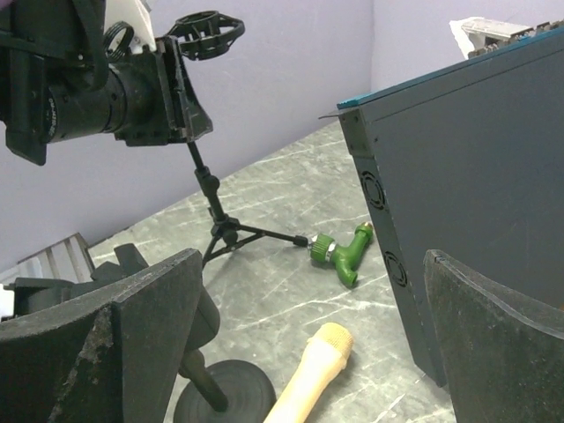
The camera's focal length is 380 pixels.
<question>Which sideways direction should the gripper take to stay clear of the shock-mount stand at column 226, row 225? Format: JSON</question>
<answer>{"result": "right"}</answer>
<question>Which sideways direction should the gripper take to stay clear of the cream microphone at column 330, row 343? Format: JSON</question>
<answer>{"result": "left"}</answer>
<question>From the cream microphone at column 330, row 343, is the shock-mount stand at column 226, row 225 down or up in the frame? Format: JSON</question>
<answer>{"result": "up"}</answer>
